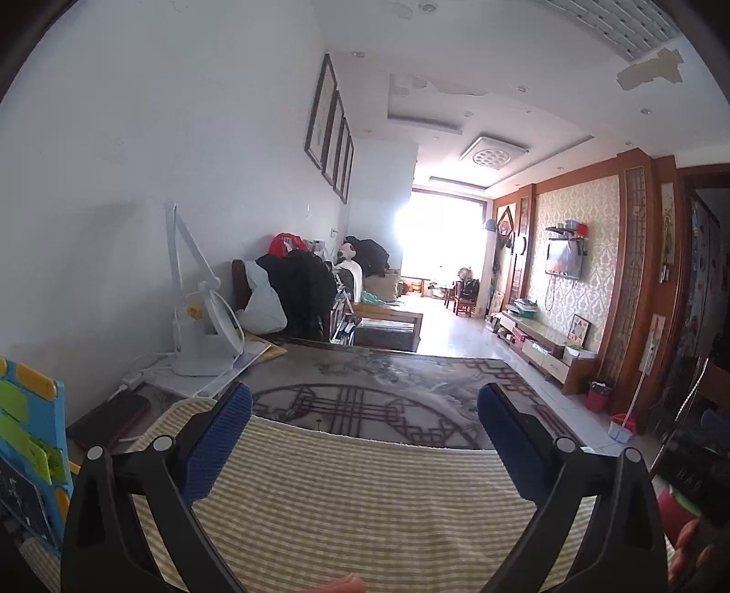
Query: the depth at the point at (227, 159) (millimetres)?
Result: 675 mm
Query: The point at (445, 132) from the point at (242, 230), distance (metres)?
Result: 2.735 m
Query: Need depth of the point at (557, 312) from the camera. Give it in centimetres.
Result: 283.7 cm
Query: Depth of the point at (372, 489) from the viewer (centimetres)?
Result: 29.1 cm
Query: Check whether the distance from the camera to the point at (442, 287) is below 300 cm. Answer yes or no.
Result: No
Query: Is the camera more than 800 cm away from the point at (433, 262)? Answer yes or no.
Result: No
